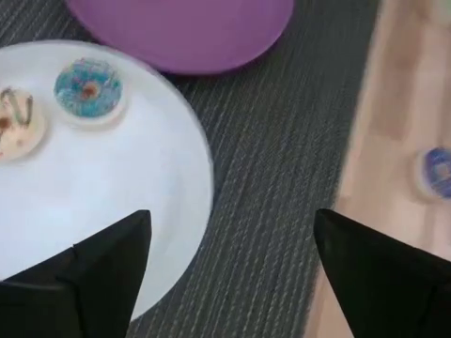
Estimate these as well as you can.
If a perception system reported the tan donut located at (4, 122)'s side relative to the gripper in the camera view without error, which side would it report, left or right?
left
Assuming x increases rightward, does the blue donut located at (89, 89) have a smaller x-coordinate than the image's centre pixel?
yes
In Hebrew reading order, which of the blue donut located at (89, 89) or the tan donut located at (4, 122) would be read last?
the tan donut
